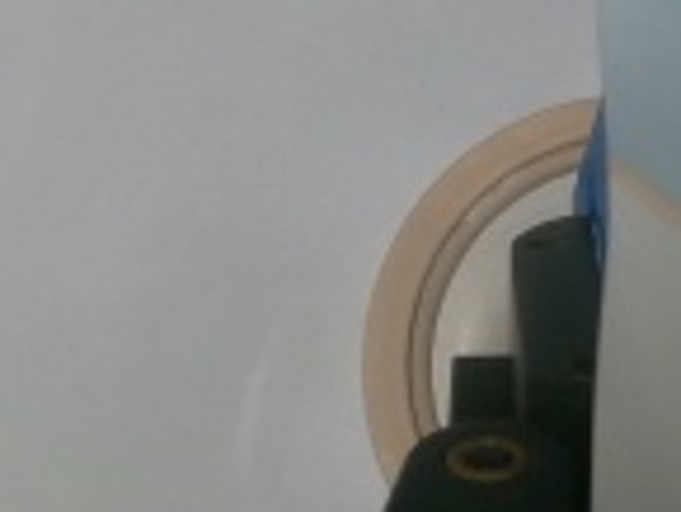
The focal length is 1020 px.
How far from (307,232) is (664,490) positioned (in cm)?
17.7

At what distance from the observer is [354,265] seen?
0.796 feet

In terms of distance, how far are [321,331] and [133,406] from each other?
4.6 cm

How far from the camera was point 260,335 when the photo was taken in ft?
0.797

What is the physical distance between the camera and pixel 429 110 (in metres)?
0.247

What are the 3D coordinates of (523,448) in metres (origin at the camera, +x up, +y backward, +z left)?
(-0.015, -0.080, -0.015)

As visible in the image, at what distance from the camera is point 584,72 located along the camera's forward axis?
24.3 cm

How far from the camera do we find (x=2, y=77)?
26.3cm

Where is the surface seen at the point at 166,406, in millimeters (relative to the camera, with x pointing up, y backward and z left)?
(-35, -243, 39)

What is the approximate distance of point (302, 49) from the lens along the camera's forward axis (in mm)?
253

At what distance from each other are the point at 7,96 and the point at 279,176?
67 mm

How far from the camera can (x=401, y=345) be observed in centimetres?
14.4

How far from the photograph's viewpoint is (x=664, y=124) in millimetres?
83

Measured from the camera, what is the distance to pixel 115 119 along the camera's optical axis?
257 mm

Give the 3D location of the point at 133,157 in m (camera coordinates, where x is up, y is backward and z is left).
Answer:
(0.023, -0.255, 0.047)

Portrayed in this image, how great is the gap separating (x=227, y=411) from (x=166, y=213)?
0.159 ft
